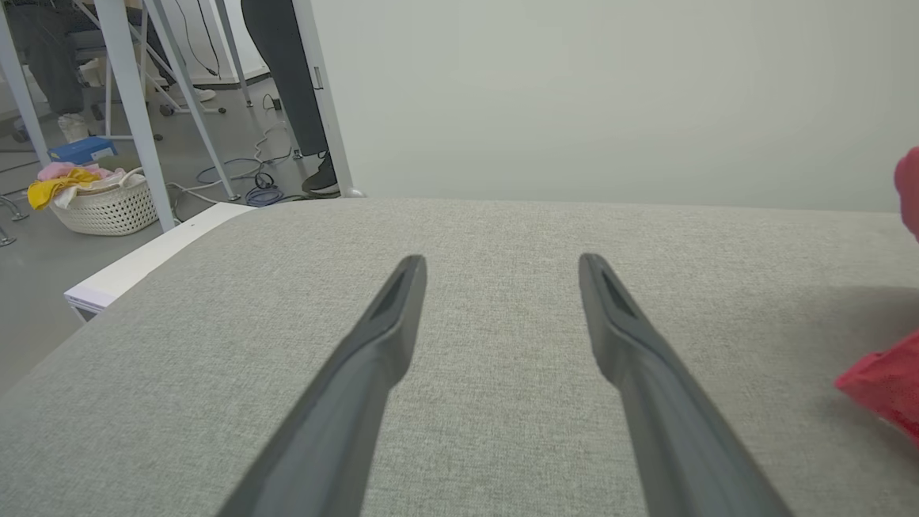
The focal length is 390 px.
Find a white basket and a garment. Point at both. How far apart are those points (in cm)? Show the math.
White basket: at (111, 211), depth ≈ 102.7 cm
Garment: at (72, 177), depth ≈ 101.9 cm
Offset across the image ≈ 14.9 cm
Depth offset = 102.7 − 101.9 = 0.8 cm
Distance = √(offset across the image² + depth offset²) = √(14.9² + 0.8²) = 14.9 cm
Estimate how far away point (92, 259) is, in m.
1.007
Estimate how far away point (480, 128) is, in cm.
61.3
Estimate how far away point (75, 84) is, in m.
1.580
